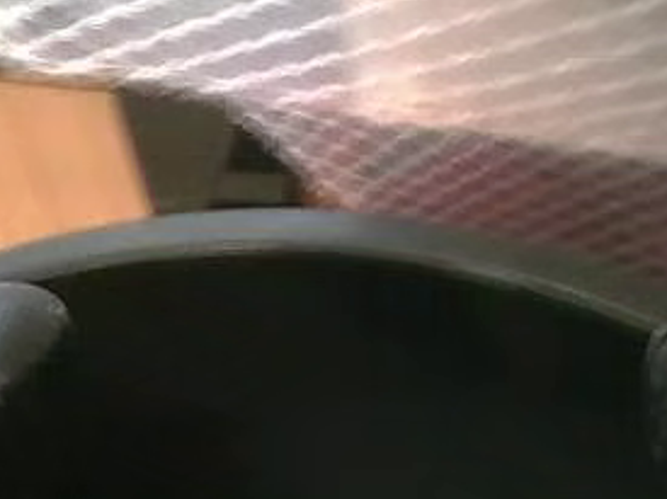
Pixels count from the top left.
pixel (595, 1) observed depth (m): 0.166
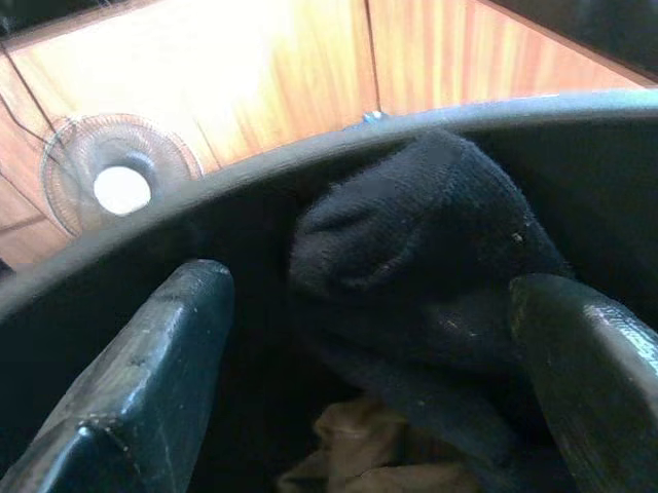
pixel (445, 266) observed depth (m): 0.101
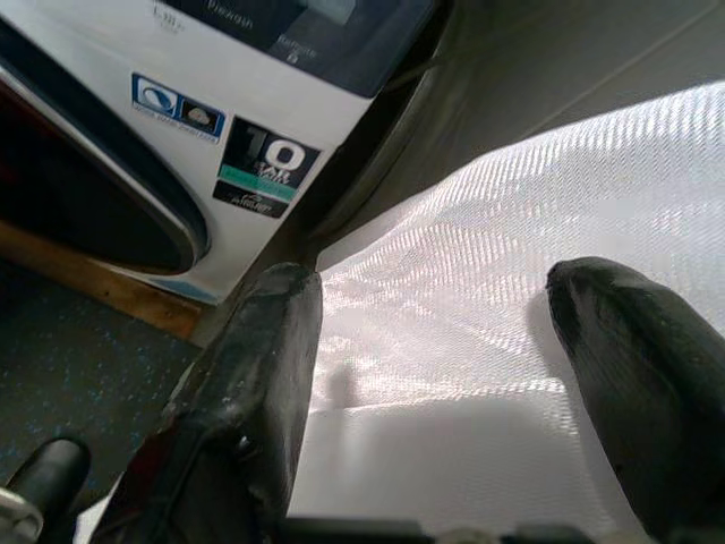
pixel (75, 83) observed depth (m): 0.226
